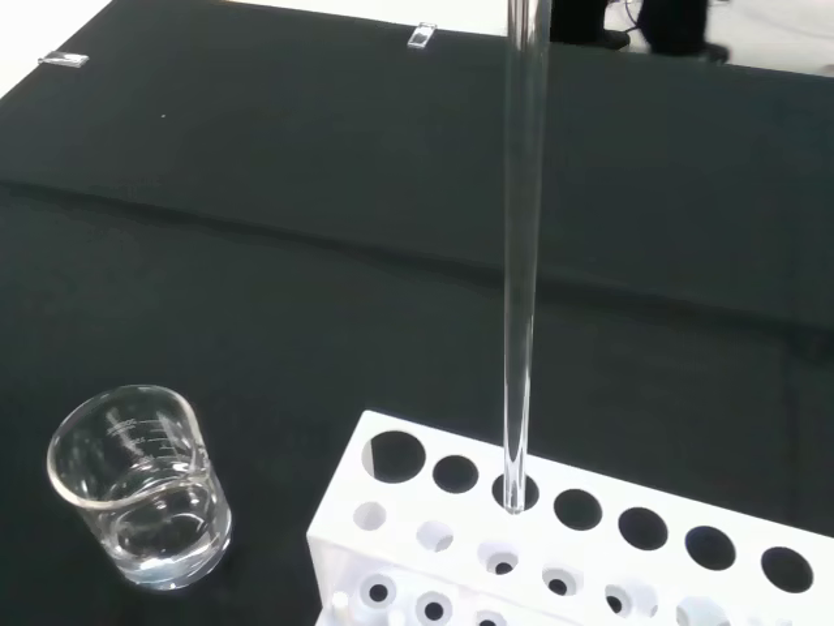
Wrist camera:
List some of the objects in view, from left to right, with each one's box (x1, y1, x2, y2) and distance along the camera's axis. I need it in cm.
1. clear plastic clip: [38, 51, 89, 69]; 82.0 cm
2. clear glass beaker: [47, 385, 232, 589]; 43.2 cm
3. white test tube rack: [308, 412, 834, 626]; 36.2 cm
4. clear plastic clip: [408, 22, 437, 50]; 83.9 cm

